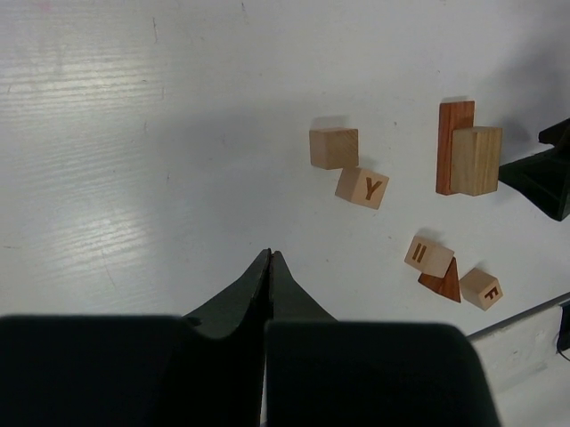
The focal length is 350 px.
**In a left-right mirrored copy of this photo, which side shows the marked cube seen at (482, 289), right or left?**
left

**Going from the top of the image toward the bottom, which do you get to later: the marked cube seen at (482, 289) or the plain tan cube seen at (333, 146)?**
the marked cube

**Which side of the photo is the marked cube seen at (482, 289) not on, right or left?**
left

